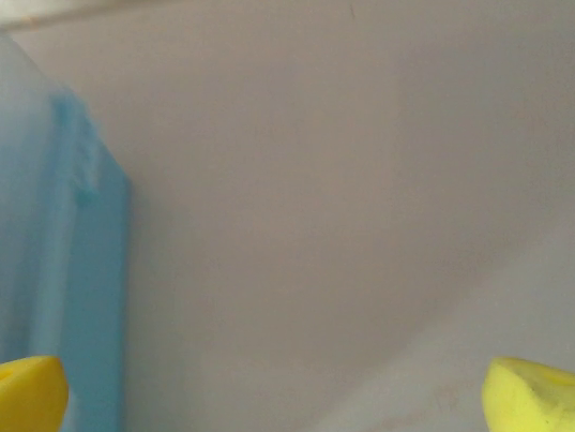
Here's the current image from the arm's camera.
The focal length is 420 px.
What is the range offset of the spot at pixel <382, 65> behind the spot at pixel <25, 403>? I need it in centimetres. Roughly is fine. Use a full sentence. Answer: Depth-wise, the spot at pixel <382, 65> exceeds the spot at pixel <25, 403> by 24 centimeters.
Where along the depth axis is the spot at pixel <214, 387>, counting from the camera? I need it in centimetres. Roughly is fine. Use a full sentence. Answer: The spot at pixel <214, 387> has a depth from the camera of 21 centimeters.
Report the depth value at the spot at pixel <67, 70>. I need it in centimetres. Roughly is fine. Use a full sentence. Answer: The depth of the spot at pixel <67, 70> is 41 centimeters.
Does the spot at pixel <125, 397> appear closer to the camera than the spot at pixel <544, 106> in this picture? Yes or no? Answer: yes
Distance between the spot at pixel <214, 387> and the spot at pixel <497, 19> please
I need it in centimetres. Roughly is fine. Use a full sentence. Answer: The spot at pixel <214, 387> and the spot at pixel <497, 19> are 32 centimeters apart.
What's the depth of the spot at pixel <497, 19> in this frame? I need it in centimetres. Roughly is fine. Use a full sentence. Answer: The spot at pixel <497, 19> sits 32 centimeters from the camera.
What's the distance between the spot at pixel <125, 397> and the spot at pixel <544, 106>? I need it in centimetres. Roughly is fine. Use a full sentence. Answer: The estimated distance from the spot at pixel <544, 106> to the spot at pixel <125, 397> is 29 centimeters.
